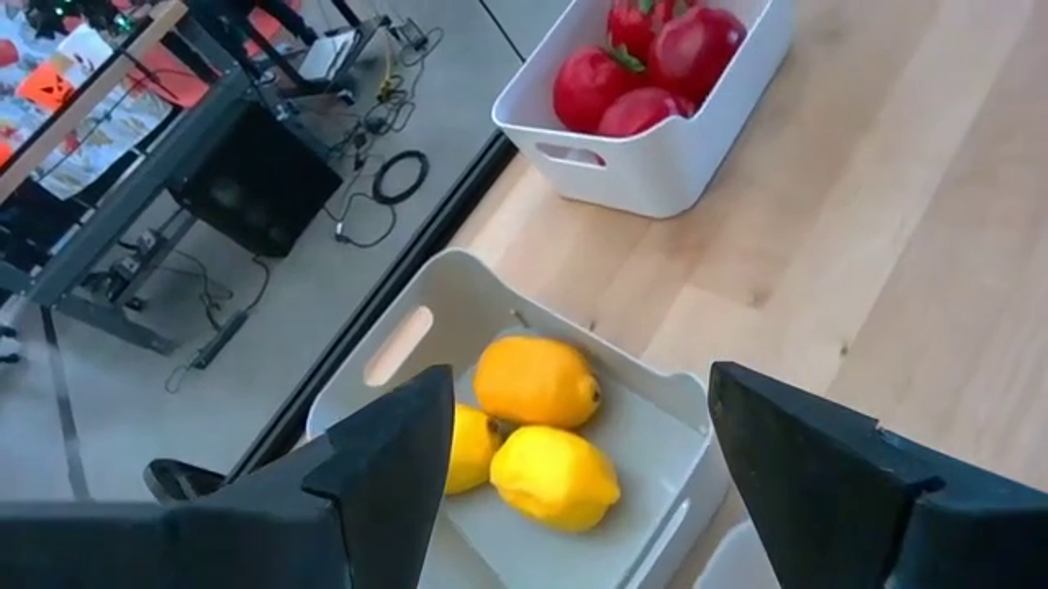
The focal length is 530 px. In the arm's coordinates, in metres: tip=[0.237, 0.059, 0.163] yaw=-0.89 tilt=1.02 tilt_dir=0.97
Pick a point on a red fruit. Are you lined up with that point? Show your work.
Red fruit: at (598, 74)
Going straight down, the gripper lands at: (690, 518)
Offset right in the image ≈ -0.012 m
Offset up in the image ≈ 0.285 m
Image right, in the arm's axes = (cos(yaw), sin(yaw)) = (cos(-0.89), sin(-0.89)) = (0.629, -0.777)
Image up, in the arm's axes = (-sin(yaw), cos(yaw)) = (0.777, 0.629)
Move = offset right * image right + offset up * image up = -0.012 * (0.629, -0.777) + 0.285 * (0.777, 0.629) = (0.214, 0.189) m
Goal = tip + move = (0.237, 0.059) + (0.214, 0.189) = (0.451, 0.248) m
Length of the move = sqrt(0.214^2 + 0.189^2) = 0.286 m
Lined up (within 0.02 m)? 0.286 >= 0.02, so no
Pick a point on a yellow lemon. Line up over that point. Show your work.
Yellow lemon: at (554, 480)
Going straight down, the gripper lands at: (690, 518)
Offset right in the image ≈ -0.063 m
Offset up in the image ≈ 0.027 m
Image right, in the arm's axes = (cos(yaw), sin(yaw)) = (cos(-0.89), sin(-0.89)) = (0.629, -0.777)
Image up, in the arm's axes = (-sin(yaw), cos(yaw)) = (0.777, 0.629)
Move = offset right * image right + offset up * image up = -0.063 * (0.629, -0.777) + 0.027 * (0.777, 0.629) = (-0.019, 0.066) m
Goal = tip + move = (0.237, 0.059) + (-0.019, 0.066) = (0.218, 0.125) m
Length of the move = sqrt((-0.019)^2 + 0.066^2) = 0.069 m
Lined up before moving (within 0.02 m)? 0.069 >= 0.02, so no
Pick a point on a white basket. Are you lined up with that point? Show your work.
White basket: at (649, 180)
Going straight down, the gripper lands at: (690, 518)
Offset right in the image ≈ 0.005 m, after correcting for the viewing angle (in raw pixels, the point is left of the landing spot)
Offset up in the image ≈ 0.197 m
Image right, in the arm's axes = (cos(yaw), sin(yaw)) = (cos(-0.89), sin(-0.89)) = (0.629, -0.777)
Image up, in the arm's axes = (-sin(yaw), cos(yaw)) = (0.777, 0.629)
Move = offset right * image right + offset up * image up = 0.005 * (0.629, -0.777) + 0.197 * (0.777, 0.629) = (0.156, 0.120) m
Goal = tip + move = (0.237, 0.059) + (0.156, 0.120) = (0.393, 0.179) m
Length of the move = sqrt(0.156^2 + 0.120^2) = 0.197 m
Lined up (within 0.02 m)? 0.197 >= 0.02, so no
